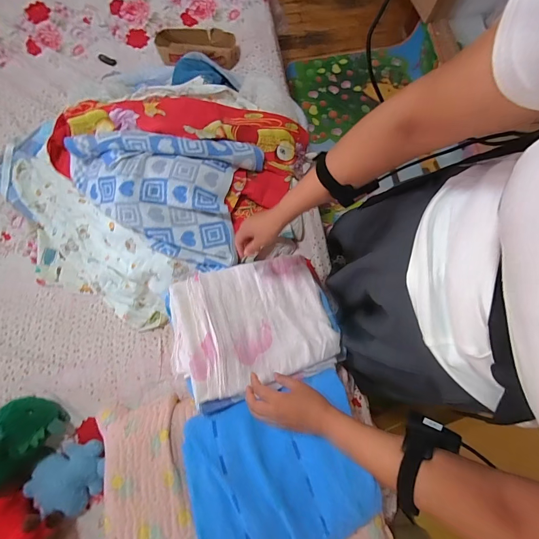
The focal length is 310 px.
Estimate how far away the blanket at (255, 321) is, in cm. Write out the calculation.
Endpoints: (172, 357), (323, 301)
Physical size: about 35.8 cm
Size in pixels = sqrt((323 - 172)^2 + (357 - 301)^2) = 161 px
Depth = focal length * physical size / size in pixels = 310 * 35.8 / 161 = 68.9 cm
